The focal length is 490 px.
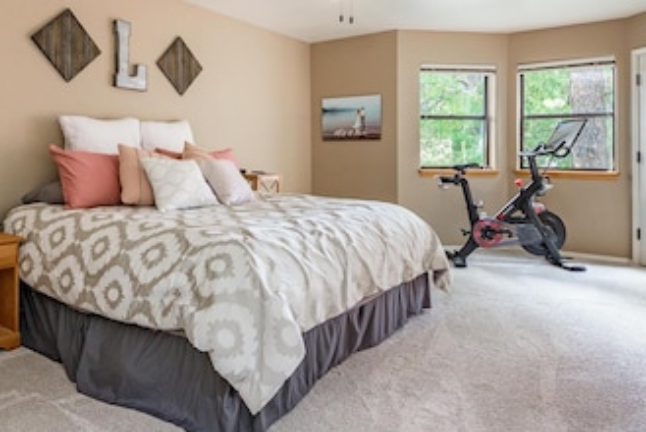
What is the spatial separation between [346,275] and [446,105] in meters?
3.90

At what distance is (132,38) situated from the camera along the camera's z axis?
12.2 ft

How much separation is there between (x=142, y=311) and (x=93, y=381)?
49 centimetres

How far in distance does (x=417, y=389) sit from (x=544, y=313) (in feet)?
5.39

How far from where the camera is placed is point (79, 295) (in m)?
2.33

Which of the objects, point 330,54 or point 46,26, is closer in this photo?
point 46,26

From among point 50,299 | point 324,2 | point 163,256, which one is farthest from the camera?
point 324,2

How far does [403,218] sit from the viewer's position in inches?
131

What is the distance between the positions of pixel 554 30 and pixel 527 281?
2.83m

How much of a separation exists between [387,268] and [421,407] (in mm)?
807

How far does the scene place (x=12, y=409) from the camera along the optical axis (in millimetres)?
2079

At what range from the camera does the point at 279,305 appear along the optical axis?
1.95 metres

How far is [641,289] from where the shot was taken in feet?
14.6

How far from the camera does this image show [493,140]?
585 cm

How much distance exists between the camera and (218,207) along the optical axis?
3.12 m

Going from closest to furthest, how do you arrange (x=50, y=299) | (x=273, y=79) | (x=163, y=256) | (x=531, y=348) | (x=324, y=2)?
(x=163, y=256) < (x=50, y=299) < (x=531, y=348) < (x=324, y=2) < (x=273, y=79)

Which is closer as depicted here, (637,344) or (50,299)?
(50,299)

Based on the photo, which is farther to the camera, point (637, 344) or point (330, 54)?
point (330, 54)

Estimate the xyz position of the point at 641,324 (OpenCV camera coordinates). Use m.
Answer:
(2.00, 0.67, 3.54)

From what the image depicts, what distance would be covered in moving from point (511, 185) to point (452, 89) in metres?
1.29

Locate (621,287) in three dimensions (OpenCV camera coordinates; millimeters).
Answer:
(2405, 549, 4476)

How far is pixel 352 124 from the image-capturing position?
581 centimetres

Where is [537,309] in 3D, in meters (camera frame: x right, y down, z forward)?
(1.48, 0.63, 3.80)
